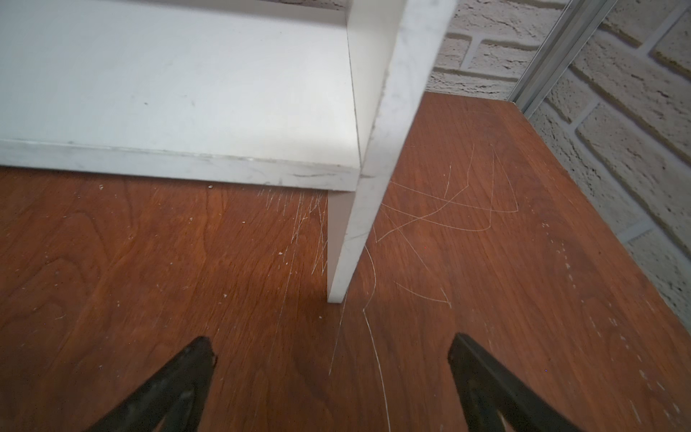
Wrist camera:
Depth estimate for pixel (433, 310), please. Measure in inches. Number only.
7.0
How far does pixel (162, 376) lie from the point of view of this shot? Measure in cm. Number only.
7.3
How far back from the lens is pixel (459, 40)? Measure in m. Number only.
0.372
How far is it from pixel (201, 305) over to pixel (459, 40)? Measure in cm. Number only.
46.5
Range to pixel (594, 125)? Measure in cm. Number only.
31.1
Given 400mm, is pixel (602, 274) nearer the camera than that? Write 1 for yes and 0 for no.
1
